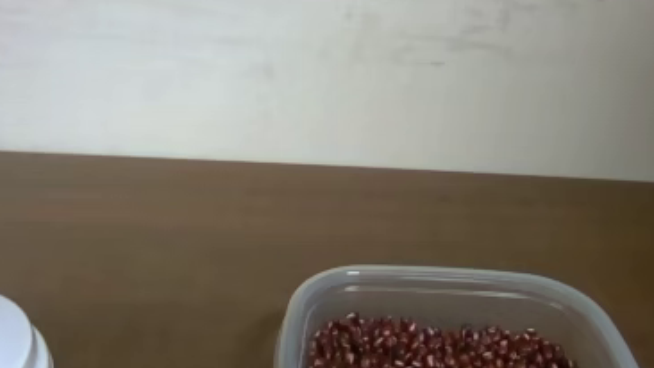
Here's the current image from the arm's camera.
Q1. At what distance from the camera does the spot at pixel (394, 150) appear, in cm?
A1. about 61.6 centimeters

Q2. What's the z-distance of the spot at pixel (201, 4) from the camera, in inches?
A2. about 22.4 inches

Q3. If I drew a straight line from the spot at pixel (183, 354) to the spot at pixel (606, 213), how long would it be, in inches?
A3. about 16.1 inches

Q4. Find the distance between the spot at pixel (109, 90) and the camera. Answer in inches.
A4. about 24.0 inches

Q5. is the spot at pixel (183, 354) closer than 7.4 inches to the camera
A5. no

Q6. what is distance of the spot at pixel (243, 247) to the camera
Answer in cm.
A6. about 47.1 centimeters

